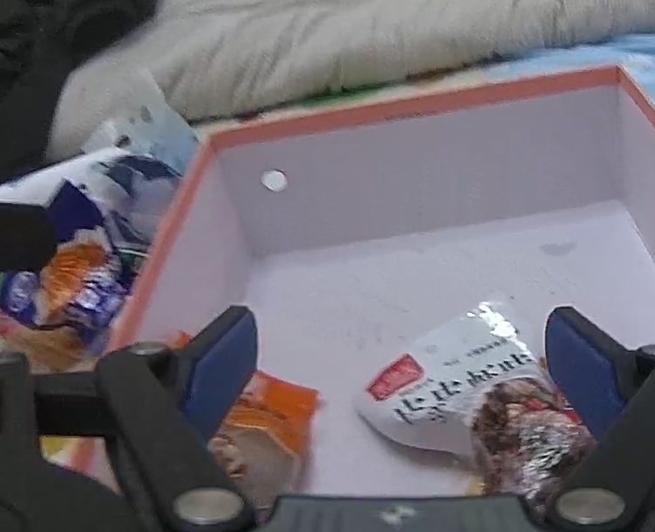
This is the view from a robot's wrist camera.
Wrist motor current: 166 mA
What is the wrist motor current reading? The wrist motor current is 166 mA.
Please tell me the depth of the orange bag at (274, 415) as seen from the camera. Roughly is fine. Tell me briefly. The depth is 36 cm.
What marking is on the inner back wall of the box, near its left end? A round white spot
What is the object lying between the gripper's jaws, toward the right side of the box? It is a mostly white snack packet with dark lettering and a red label.
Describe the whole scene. A robot gripper with blue pads is held over an open, pale box with a pinkish-orange rim. Inside the box are a white packet and an orange one, and more colourful packets lie outside it on the left. Pale, wrinkled fabric is visible behind the box.
